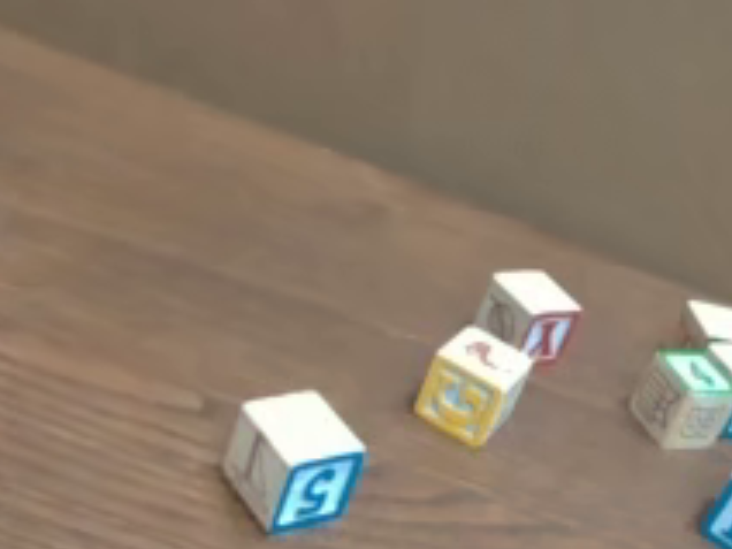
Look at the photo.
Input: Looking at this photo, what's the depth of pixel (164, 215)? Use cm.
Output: 50.6 centimeters from the camera.
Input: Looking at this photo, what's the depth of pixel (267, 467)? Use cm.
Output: 34.7 centimeters from the camera.
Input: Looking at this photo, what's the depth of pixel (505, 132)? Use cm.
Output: 62.0 centimeters from the camera.
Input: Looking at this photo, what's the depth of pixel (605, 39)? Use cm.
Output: 58.6 centimeters from the camera.
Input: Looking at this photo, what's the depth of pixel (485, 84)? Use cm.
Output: 61.1 centimeters from the camera.
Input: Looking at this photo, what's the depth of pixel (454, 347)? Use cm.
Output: 42.2 centimeters from the camera.
